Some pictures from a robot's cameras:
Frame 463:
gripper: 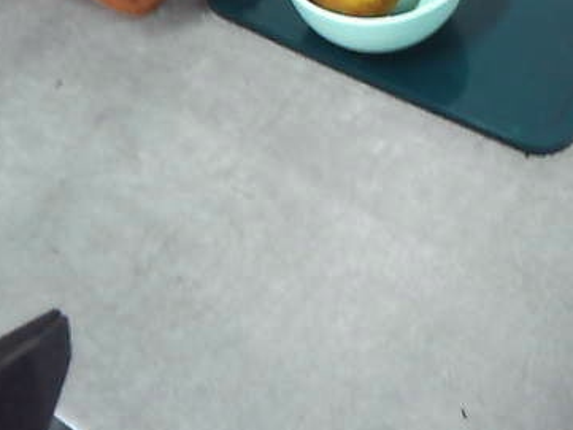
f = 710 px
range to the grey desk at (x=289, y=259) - 394 mm
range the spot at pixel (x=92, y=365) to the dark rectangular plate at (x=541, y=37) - 324 mm
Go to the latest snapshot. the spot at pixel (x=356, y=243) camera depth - 393 mm
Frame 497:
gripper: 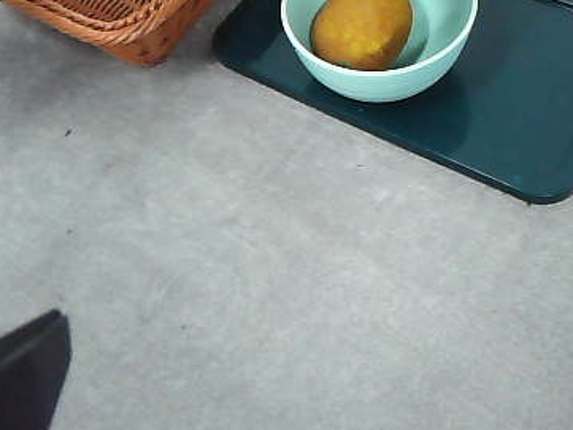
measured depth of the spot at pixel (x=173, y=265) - 422 mm
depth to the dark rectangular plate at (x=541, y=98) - 438 mm
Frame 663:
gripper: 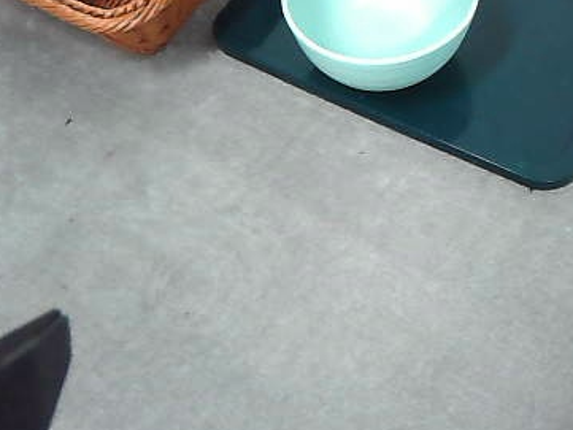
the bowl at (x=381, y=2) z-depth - 469 mm
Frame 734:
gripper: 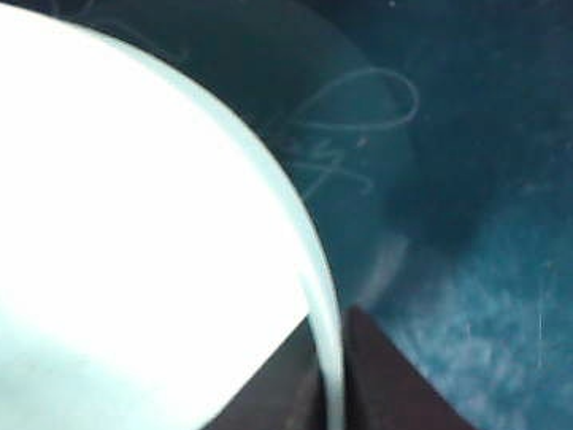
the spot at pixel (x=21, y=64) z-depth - 130 mm
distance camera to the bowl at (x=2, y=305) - 165 mm
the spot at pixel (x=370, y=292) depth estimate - 157 mm
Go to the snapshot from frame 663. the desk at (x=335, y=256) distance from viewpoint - 405 mm
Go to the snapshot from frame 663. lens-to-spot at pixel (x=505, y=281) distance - 383 mm
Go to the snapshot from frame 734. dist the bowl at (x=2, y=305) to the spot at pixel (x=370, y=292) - 81 mm
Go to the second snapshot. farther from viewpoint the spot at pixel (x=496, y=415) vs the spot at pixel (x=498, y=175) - The spot at pixel (x=498, y=175)
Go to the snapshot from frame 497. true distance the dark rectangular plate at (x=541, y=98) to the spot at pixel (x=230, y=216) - 208 mm
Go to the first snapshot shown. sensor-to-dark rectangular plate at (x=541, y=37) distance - 433 mm
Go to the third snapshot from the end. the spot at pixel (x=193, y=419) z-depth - 377 mm
